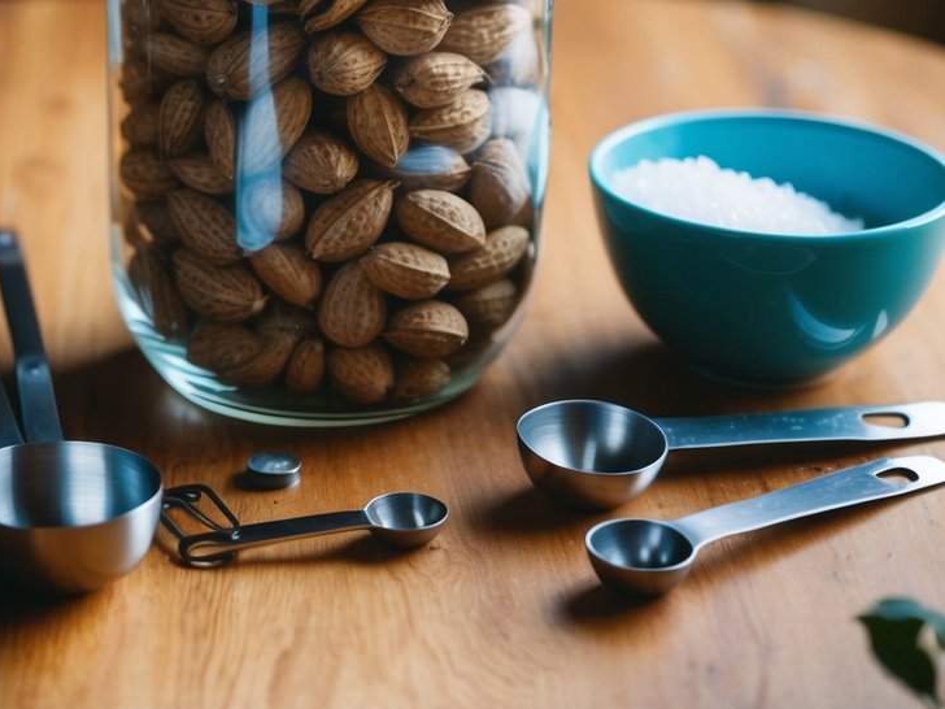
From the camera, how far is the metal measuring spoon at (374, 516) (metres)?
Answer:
About 0.521 m.
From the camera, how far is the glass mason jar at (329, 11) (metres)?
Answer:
About 0.538 m.
